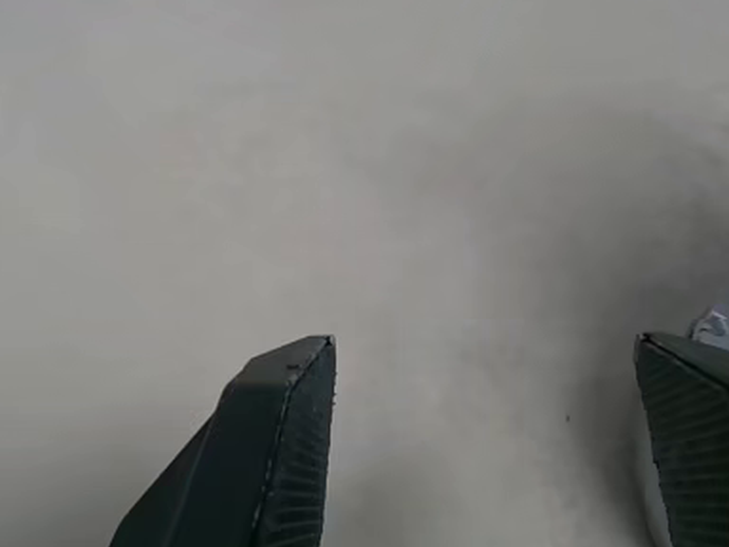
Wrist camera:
Query: Which is nearer in depth, pixel column 185, row 139 or pixel column 469, row 348? Answer in JSON.
Result: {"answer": "pixel column 469, row 348"}
Query: Can you tell if pixel column 316, row 283 is more than 130 mm away from the camera? Answer in JSON.
Result: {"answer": true}
Query: Farther one, pixel column 682, row 390 or pixel column 536, row 240? Answer in JSON.
Result: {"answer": "pixel column 536, row 240"}
Query: Depth estimate for pixel column 604, row 266, please. [millimeters] No need to be exact. Answer in JSON.
Result: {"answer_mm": 204}
